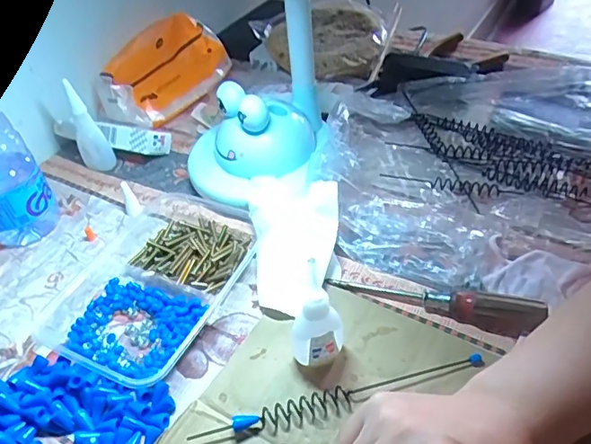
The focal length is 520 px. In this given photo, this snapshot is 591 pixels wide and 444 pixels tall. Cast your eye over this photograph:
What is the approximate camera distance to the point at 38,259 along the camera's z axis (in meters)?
0.46

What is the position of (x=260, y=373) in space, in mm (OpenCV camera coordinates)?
(-24, 103, 354)

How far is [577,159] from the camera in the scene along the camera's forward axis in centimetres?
49.1

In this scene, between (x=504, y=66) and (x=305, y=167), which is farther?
(x=504, y=66)

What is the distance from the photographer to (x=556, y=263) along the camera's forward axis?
39.5 centimetres

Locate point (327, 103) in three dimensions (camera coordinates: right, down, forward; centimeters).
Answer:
(3.4, -12.7, 55.8)

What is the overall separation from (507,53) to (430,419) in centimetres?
55.1

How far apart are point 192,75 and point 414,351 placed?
45.2cm

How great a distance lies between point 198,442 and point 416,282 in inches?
7.71

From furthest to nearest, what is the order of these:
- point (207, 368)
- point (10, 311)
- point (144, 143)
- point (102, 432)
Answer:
point (144, 143), point (10, 311), point (207, 368), point (102, 432)

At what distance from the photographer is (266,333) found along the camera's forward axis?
0.38 metres

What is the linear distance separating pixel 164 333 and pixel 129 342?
0.095 feet

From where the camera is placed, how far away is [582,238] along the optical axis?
41.7 cm

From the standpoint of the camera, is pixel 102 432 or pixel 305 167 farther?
pixel 305 167

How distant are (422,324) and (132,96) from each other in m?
0.42

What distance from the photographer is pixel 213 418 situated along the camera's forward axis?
33.2 centimetres

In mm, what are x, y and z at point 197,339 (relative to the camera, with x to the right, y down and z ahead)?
(-72, 86, 380)

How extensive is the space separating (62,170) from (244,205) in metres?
0.24

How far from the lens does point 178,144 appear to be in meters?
0.58

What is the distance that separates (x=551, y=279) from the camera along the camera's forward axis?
1.254 ft

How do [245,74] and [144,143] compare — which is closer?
[144,143]

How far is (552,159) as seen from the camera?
0.49 metres

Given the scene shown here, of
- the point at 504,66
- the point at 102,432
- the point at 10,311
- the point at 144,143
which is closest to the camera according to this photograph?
the point at 102,432
